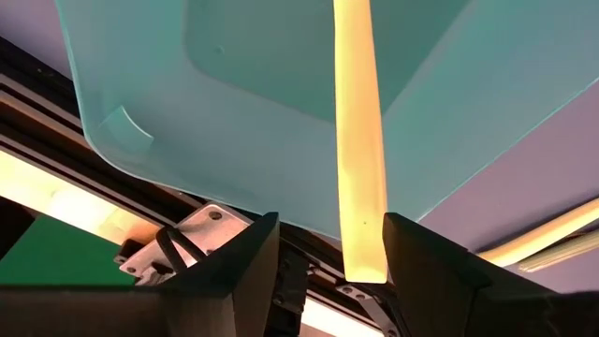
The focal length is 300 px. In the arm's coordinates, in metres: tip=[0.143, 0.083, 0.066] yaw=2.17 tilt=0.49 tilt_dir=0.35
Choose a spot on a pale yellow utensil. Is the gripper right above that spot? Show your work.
Pale yellow utensil: at (358, 140)
Spot straight below the gripper: (332, 198)
Offset right in the image: about 0.008 m
Offset up in the image: about 0.020 m
Image right, in the arm's axes = (cos(yaw), sin(yaw)) = (cos(2.17), sin(2.17)) = (-0.564, 0.826)
Image up, in the arm's axes = (-sin(yaw), cos(yaw)) = (-0.826, -0.564)
Move = offset right * image right + offset up * image up = 0.008 * (-0.564, 0.826) + 0.020 * (-0.826, -0.564) = (-0.021, -0.005) m
New position = tip + move = (0.143, 0.083) + (-0.021, -0.005) = (0.122, 0.078) m
Distance to move = sqrt((-0.021)^2 + (-0.005)^2) = 0.022 m
Lined up (within 0.02 m)? 0.022 >= 0.02, so no
